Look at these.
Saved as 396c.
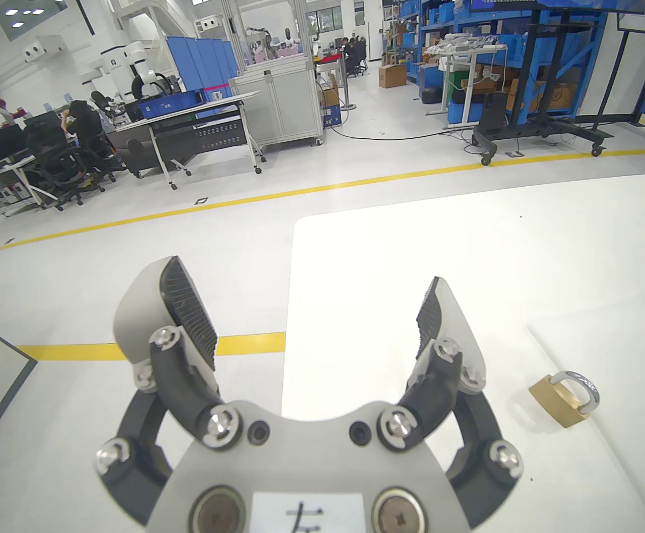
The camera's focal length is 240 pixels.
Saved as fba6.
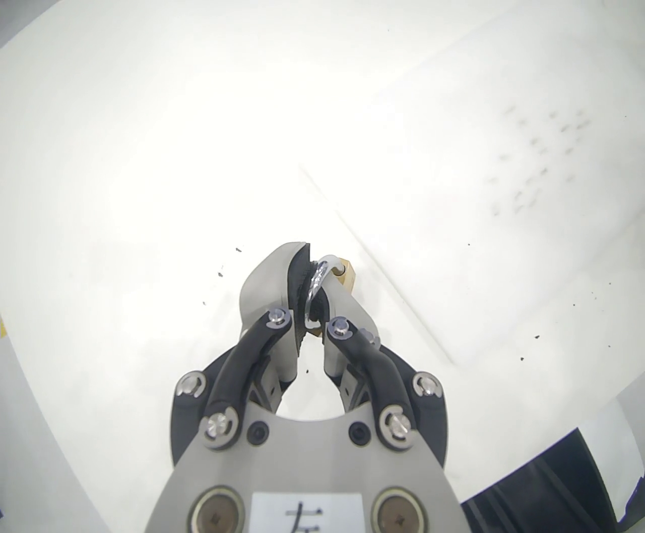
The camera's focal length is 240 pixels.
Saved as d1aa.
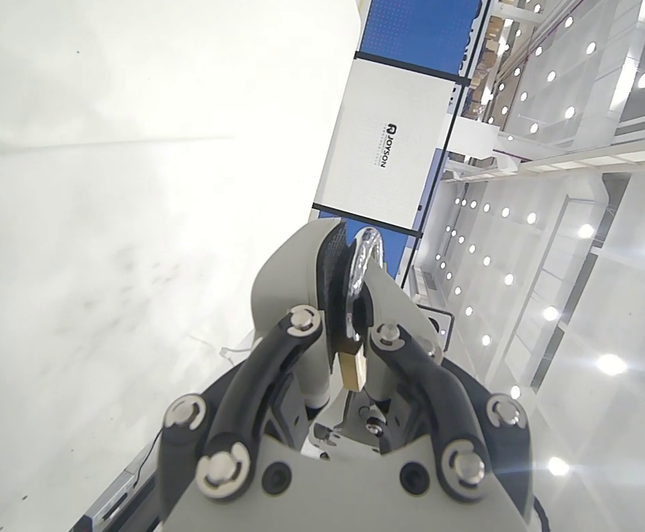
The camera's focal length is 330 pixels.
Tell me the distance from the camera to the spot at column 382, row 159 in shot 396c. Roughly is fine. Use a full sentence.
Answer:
Seen from the camera, the spot at column 382, row 159 in shot 396c lies at a depth of 2.4 m.
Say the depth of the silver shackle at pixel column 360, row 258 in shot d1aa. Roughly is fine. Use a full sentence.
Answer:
The silver shackle at pixel column 360, row 258 in shot d1aa lies at roughly 0.1 m from the camera.
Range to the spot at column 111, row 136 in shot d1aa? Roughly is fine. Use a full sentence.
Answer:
The camera sees the spot at column 111, row 136 in shot d1aa at a depth of 0.2 m.
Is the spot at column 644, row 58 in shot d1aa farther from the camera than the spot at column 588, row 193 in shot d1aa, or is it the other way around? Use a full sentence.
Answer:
Comparing the spot at column 644, row 58 in shot d1aa with the spot at column 588, row 193 in shot d1aa, the object at greater depth is the spot at column 588, row 193 in shot d1aa.
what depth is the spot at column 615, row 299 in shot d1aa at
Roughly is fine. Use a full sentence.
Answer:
The estimated depth of the spot at column 615, row 299 in shot d1aa from the camera is 3.9 m.
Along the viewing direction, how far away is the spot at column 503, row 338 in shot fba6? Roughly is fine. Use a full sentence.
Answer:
Looking through the camera, the spot at column 503, row 338 in shot fba6 is about 0.2 m away.
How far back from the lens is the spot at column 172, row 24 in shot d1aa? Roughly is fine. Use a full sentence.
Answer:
The depth of the spot at column 172, row 24 in shot d1aa is 0.2 m.
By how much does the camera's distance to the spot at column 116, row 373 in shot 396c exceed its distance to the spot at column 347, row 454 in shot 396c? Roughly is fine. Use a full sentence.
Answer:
Behind the spot at column 347, row 454 in shot 396c, at a greater camera distance, sits the spot at column 116, row 373 in shot 396c, by 1.1 m.
